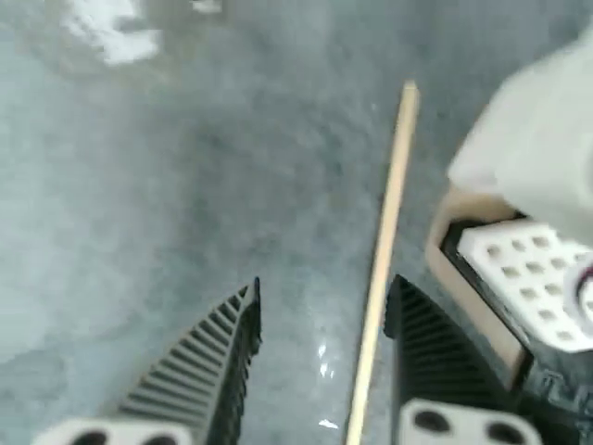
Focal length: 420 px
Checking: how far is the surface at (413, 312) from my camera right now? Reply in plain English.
Looking through the camera, the surface at (413, 312) is about 10.9 cm away.
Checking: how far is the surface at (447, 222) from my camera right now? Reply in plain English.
Looking through the camera, the surface at (447, 222) is about 17.4 cm away.
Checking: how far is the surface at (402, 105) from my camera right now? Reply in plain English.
Looking through the camera, the surface at (402, 105) is about 17.2 cm away.
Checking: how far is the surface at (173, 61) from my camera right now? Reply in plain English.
Looking through the camera, the surface at (173, 61) is about 17.7 cm away.
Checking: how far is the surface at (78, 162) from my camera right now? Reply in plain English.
Looking through the camera, the surface at (78, 162) is about 18.1 cm away.
